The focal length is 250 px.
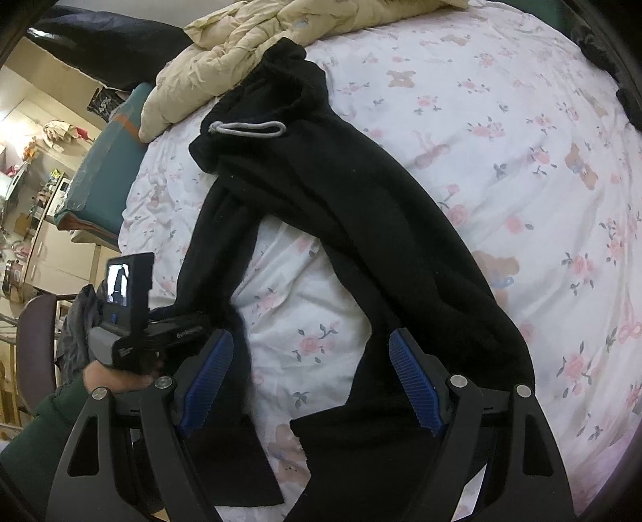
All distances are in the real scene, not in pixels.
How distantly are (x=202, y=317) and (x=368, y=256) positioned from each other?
18.7 centimetres

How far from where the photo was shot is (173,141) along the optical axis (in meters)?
0.561

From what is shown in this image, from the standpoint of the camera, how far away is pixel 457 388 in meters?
0.065

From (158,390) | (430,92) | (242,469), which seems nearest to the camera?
(158,390)

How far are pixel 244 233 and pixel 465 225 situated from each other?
0.246m

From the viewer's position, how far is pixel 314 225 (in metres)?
0.247

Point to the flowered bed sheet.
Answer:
(522, 161)

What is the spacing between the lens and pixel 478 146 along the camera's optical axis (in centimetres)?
20.6

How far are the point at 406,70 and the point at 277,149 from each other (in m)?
0.266

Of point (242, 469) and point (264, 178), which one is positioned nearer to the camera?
point (242, 469)

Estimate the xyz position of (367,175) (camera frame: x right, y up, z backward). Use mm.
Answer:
(53, 87, -221)

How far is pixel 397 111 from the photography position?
26.6 cm

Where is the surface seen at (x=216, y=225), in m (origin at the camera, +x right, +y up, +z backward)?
(-0.126, 0.055, -0.308)

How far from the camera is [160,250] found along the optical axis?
385 mm

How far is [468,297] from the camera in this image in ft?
0.517

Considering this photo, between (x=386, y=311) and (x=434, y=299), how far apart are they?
41mm

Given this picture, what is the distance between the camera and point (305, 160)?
26.2cm
